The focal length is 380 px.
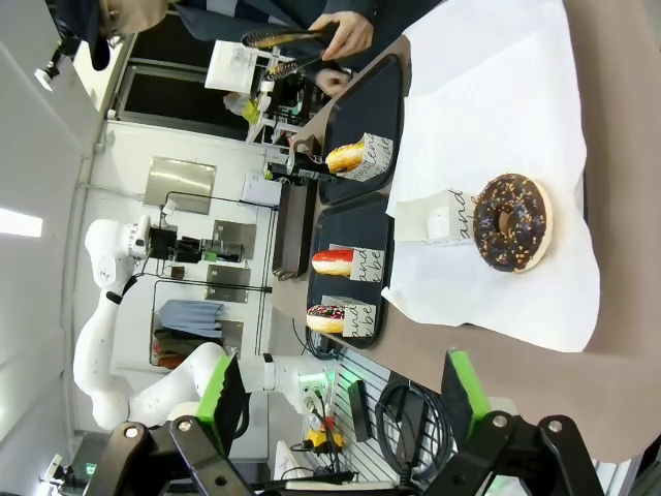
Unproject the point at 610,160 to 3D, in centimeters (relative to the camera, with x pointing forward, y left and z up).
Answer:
(23.8, -23.4, 8.1)

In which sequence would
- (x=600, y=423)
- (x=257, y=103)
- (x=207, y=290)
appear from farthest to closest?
(x=207, y=290) → (x=257, y=103) → (x=600, y=423)

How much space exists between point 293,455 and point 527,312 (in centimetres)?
91.1

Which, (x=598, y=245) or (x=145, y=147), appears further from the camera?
(x=145, y=147)

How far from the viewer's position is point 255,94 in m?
2.029

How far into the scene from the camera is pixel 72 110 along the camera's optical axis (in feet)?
9.515

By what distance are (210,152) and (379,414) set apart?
3.830 meters

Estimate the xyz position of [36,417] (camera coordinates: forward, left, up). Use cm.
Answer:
(267.6, 282.6, -155.0)

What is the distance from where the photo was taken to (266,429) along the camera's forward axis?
3.877m

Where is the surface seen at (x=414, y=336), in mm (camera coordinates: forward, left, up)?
(489, -120, -103)

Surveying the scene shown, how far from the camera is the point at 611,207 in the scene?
0.239 metres

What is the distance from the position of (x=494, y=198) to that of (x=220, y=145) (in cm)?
409.2

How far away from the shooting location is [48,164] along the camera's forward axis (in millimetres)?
2697

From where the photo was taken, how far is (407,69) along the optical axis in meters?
0.514

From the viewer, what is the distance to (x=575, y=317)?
24.4cm

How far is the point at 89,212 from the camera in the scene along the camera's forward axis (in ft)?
11.957

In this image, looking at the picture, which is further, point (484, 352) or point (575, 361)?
point (484, 352)

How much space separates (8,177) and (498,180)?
324.0 cm

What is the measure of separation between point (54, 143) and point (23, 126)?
0.559 metres

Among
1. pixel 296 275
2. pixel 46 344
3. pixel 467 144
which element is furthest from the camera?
pixel 46 344

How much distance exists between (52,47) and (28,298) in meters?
2.214

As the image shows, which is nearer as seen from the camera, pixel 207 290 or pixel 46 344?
pixel 46 344

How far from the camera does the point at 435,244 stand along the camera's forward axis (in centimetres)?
42.5
